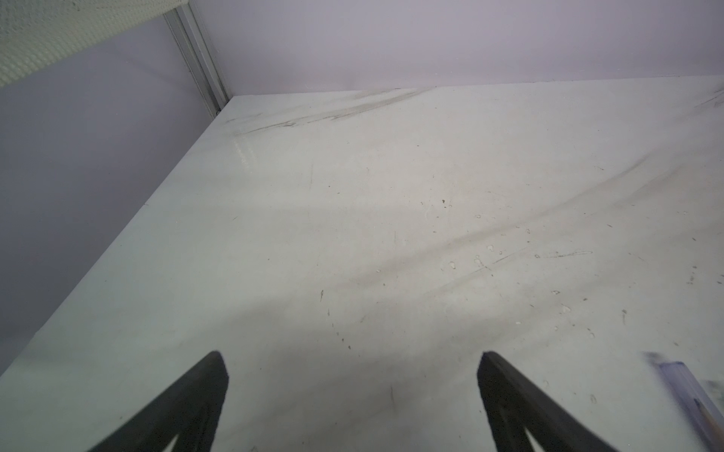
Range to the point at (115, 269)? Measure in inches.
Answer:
8in.
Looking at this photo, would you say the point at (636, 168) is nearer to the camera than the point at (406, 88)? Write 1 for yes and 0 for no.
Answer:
1
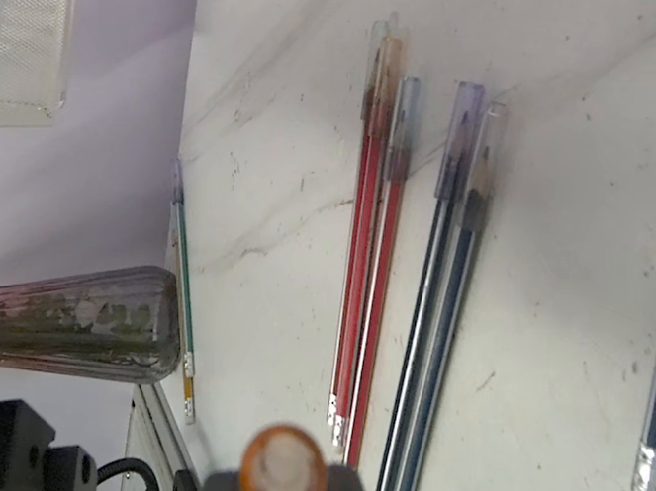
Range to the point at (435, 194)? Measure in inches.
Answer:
11in.
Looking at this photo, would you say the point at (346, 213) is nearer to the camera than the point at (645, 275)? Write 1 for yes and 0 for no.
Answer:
0
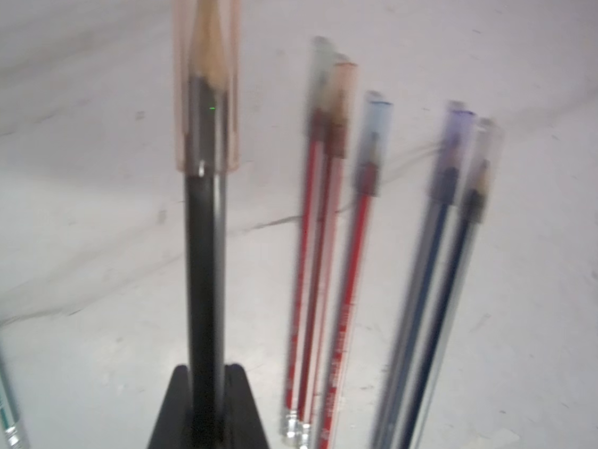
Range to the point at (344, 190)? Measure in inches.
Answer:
8in.
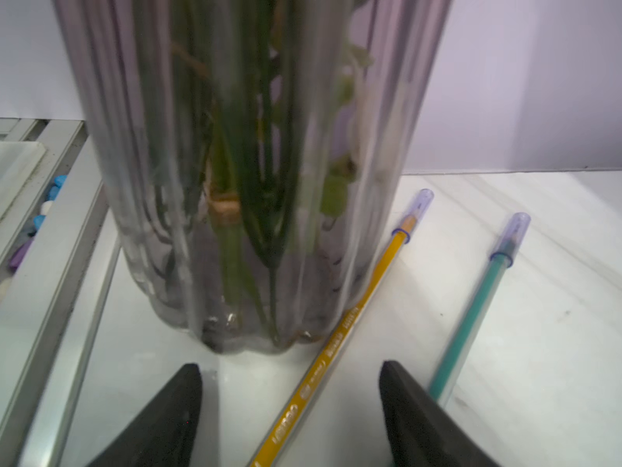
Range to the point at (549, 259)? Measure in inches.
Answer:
7in.
